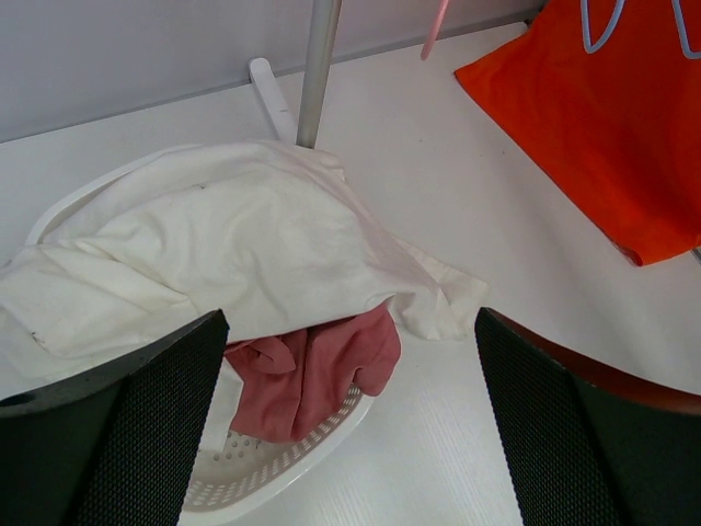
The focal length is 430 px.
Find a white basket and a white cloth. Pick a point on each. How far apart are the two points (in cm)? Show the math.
White basket: pixel (220, 490), depth ~ 39.5 cm
White cloth: pixel (254, 230), depth ~ 38.3 cm
Difference across the image ~ 24.3 cm
Depth difference = 39.5 - 38.3 = 1.2 cm
Straight-line distance = sqrt(difference across the image**2 + depth difference**2) = sqrt(24.3**2 + 1.2**2) = 24.3 cm
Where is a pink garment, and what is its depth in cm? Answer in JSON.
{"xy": [298, 375], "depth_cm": 41.0}
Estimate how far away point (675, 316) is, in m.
0.552
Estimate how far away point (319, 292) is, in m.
0.380
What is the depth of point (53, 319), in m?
0.319
